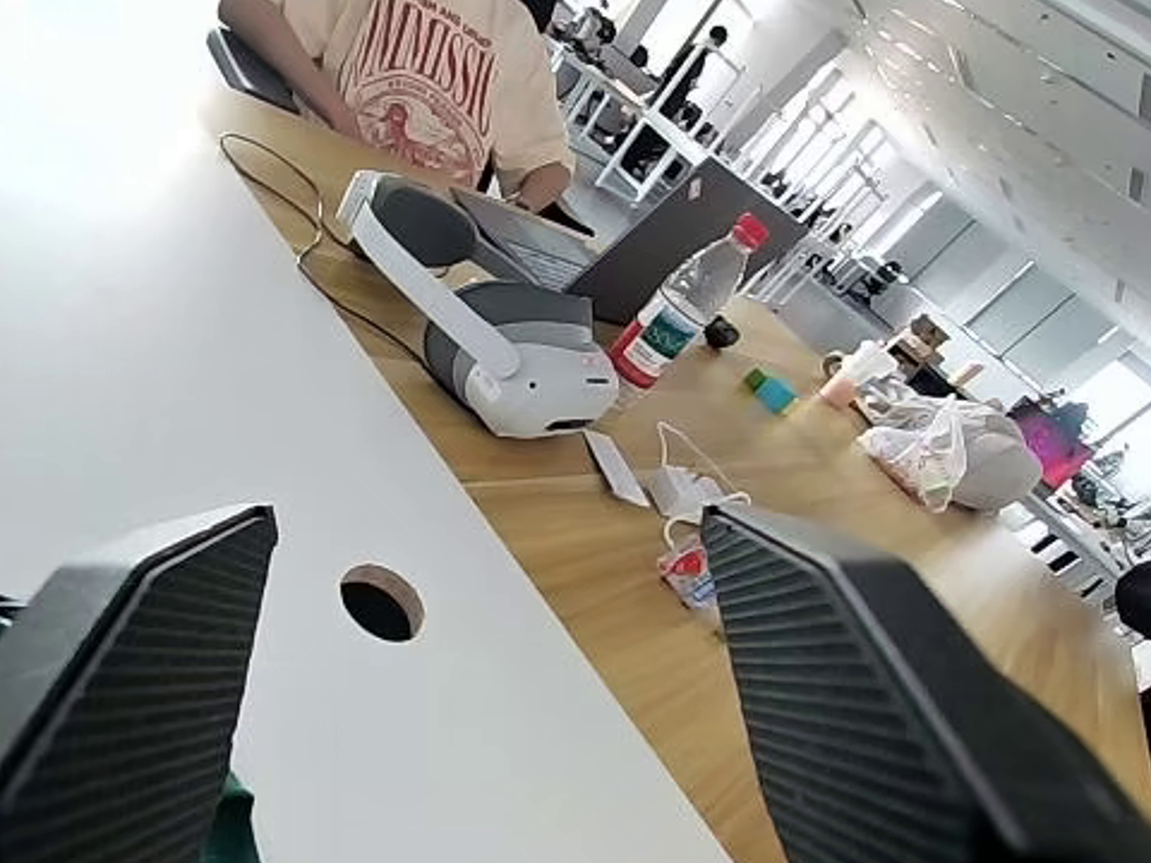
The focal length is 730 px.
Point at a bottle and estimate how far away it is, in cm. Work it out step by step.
Location: (698, 291)
Edges: (667, 278), (711, 320)
Size in pixels = √((711 − 667)² + (320 − 278)²) = 61 px
Real size ≈ 5.9 cm
Distance = focal length × real size / size in pixels = 730 × 5.9 / 61 = 70.6 cm
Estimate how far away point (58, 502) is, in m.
0.31
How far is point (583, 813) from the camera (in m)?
0.35
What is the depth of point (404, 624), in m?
0.37
